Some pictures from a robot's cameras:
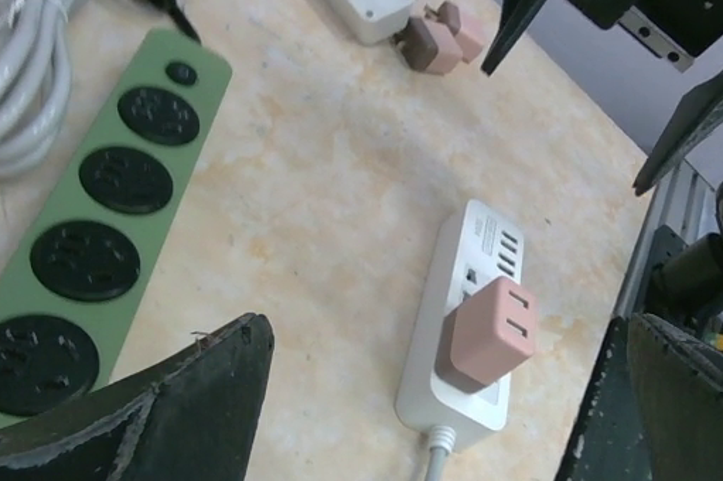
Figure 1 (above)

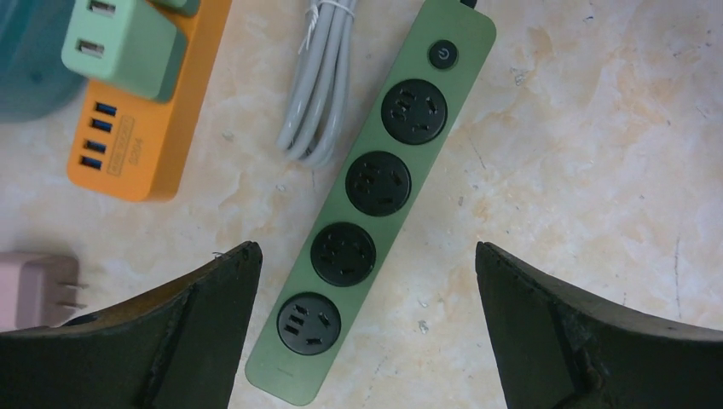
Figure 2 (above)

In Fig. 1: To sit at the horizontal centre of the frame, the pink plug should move left.
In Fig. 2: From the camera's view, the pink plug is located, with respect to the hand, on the left.
